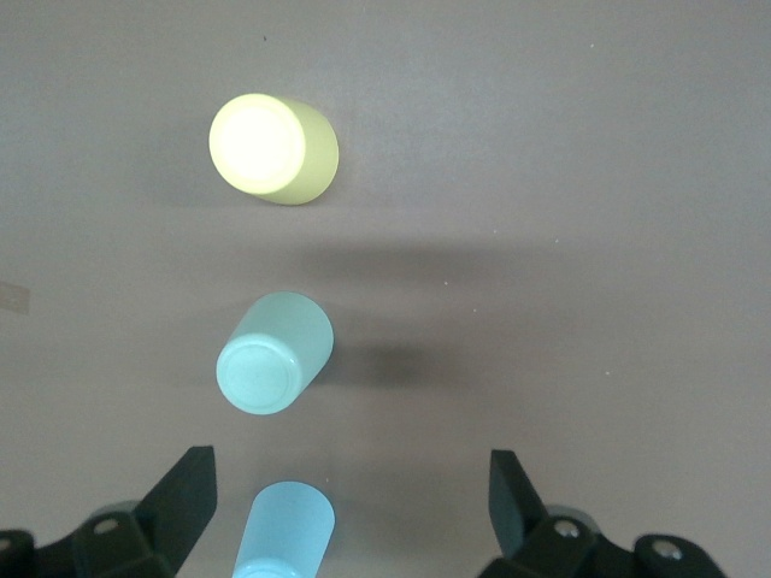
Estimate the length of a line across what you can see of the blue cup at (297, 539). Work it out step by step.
True size ≈ 6.9 cm
Edges: (246, 523), (326, 548)
Apparent size = √((326 − 246)² + (548 − 523)²) = 84 px
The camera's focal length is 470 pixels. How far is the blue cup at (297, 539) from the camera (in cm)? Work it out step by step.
Distance from the camera = focal length × true size / apparent size = 470 × 6.9 / 84 = 38.6 cm
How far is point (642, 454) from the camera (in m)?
0.394
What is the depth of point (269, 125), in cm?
26.5
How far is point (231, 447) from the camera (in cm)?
40.3
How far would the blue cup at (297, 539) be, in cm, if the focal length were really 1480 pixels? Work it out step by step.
Distance from the camera = focal length × true size / apparent size = 1480 × 6.9 / 84 = 121.6 cm
